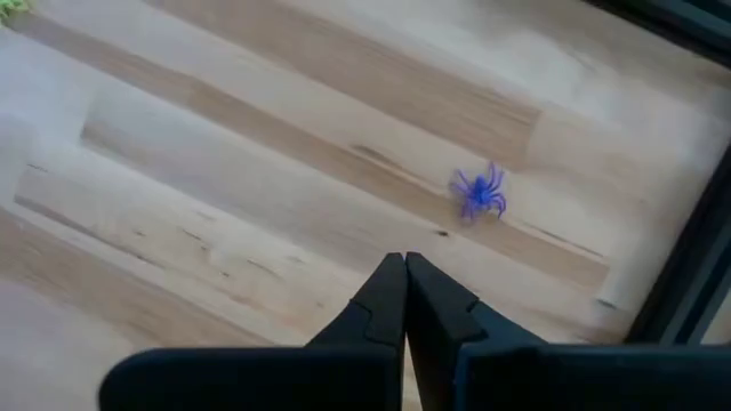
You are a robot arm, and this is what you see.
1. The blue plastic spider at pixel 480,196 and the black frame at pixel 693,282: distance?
~123 mm
